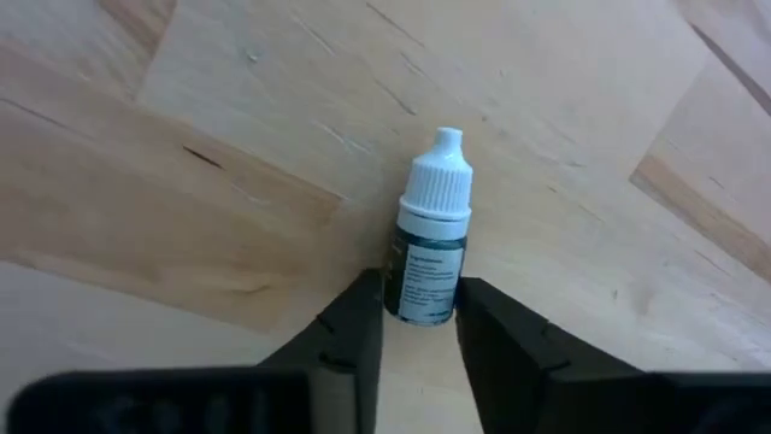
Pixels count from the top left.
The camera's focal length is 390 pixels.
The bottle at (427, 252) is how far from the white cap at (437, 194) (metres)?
0.014m.

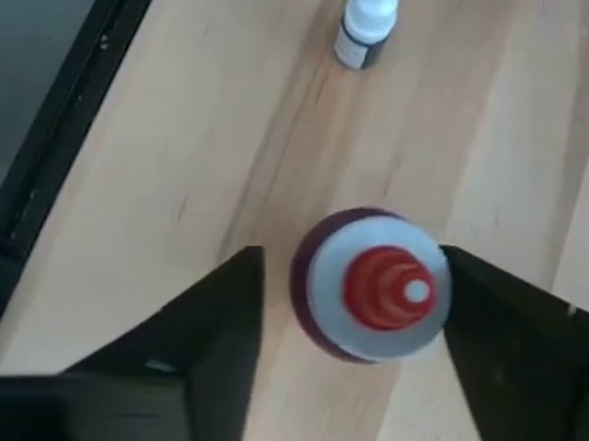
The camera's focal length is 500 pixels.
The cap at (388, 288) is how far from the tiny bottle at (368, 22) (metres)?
0.108m.

